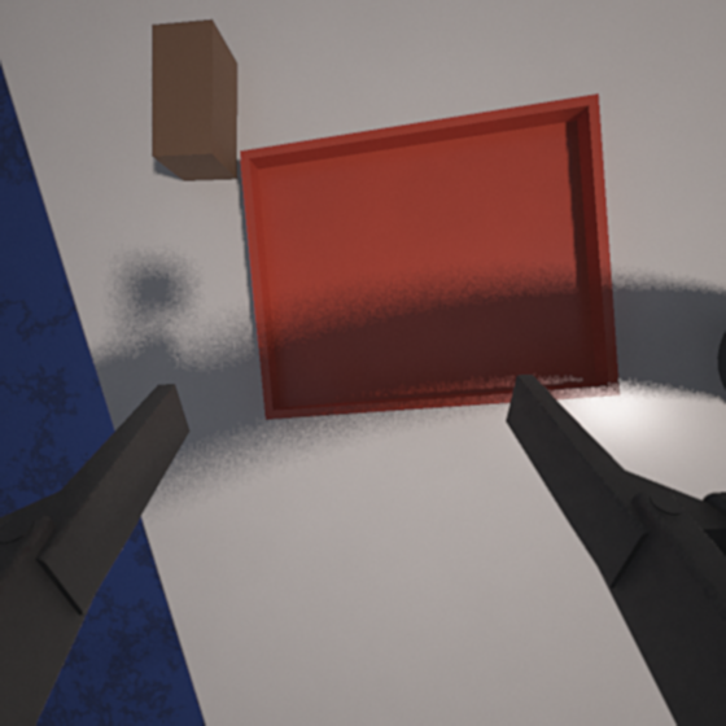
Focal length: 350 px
how far away is the tray near (x=433, y=262) from the camera in this shot
I need it in centimetres. Roughly is fine. around 26 cm
ok so the block near (x=193, y=101) and point (x=342, y=609), which one is further away from the camera in this shot point (x=342, y=609)
what depth is point (x=161, y=700) at
I need it in centimetres. Roughly is fine. around 129 cm
Nearer to camera: point (x=661, y=244), or point (x=126, y=562)? point (x=661, y=244)
Straight-line distance, the block near (x=193, y=101) to point (x=342, y=609)? I need it in centimetres. Roughly is fine. around 38 cm
